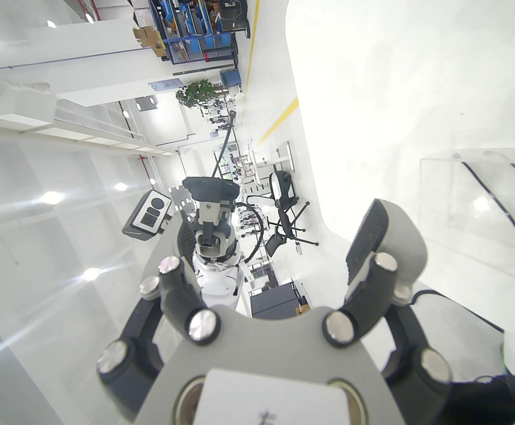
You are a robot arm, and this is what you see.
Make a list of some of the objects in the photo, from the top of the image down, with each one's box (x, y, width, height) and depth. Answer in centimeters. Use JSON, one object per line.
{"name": "white desk", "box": [286, 0, 229, 330], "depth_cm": 24.5}
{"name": "blue metal cart", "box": [149, 0, 88, 68], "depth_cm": 386.5}
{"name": "cardboard box", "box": [134, 8, 21, 19], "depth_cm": 373.3}
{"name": "cardboard box", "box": [142, 27, 18, 18], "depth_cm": 377.8}
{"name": "cardboard box", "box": [133, 28, 13, 11], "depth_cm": 371.3}
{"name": "cardboard box", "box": [151, 44, 16, 13], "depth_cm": 397.1}
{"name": "blue bin", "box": [220, 70, 21, 19], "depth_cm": 469.2}
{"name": "green potted plant", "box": [176, 79, 42, 29], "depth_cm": 495.4}
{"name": "white desk", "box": [248, 141, 47, 41], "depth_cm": 287.5}
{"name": "black office chair", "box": [265, 202, 54, 55], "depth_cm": 288.7}

